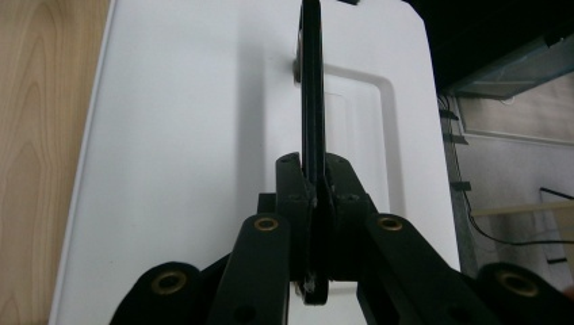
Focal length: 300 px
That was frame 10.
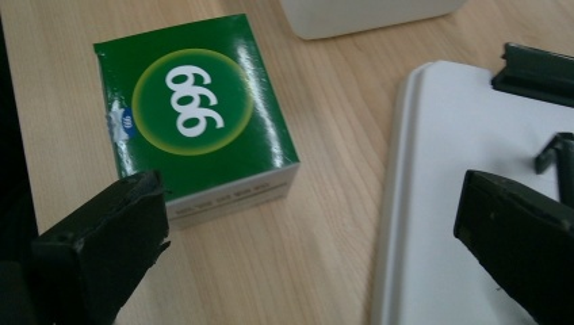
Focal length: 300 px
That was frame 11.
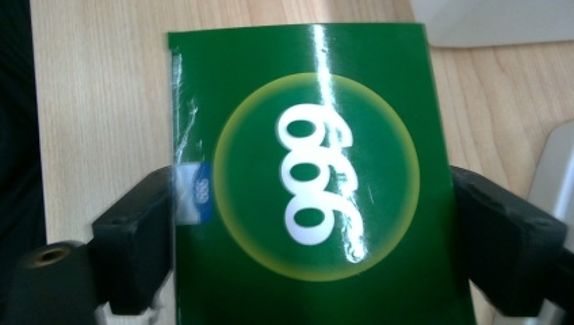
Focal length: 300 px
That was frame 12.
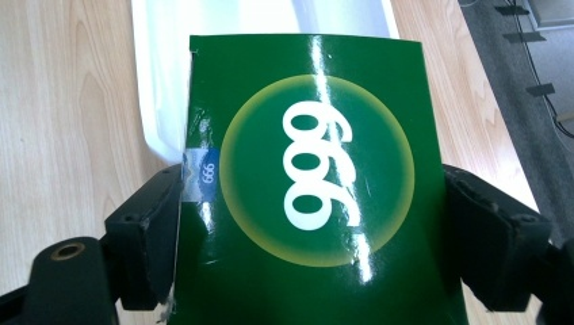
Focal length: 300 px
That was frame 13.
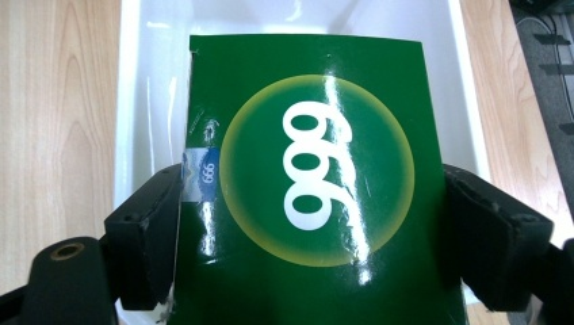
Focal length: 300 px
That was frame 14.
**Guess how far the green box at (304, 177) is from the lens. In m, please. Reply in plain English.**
Maybe 0.08 meters.

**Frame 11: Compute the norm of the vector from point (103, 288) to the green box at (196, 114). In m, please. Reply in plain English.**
Around 0.09 meters, point to point.

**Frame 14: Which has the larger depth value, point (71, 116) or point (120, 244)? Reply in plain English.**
Point (71, 116) is the farther one.

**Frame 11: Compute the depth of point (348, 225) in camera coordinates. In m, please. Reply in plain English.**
It's 0.20 meters away.

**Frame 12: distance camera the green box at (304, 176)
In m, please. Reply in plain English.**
Somewhere near 0.07 meters.

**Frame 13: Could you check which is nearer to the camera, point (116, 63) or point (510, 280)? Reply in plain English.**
The closer one is point (510, 280).

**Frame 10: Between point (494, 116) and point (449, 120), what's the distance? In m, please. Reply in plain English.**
Looks like 0.43 meters.

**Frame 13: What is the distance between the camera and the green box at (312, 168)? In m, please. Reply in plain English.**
Approximately 0.08 meters.

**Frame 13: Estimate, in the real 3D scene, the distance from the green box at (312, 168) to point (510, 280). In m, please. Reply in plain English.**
My estimate is 0.05 meters.

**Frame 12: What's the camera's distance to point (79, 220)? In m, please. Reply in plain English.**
That's 0.14 meters.

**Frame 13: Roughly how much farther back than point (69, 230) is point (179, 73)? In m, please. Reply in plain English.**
The gap is 0.04 meters.

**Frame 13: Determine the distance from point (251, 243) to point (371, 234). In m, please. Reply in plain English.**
About 0.03 meters.

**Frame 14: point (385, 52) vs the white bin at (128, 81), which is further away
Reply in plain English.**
The white bin at (128, 81) sits farther back.

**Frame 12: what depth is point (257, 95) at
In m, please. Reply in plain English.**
0.08 meters.

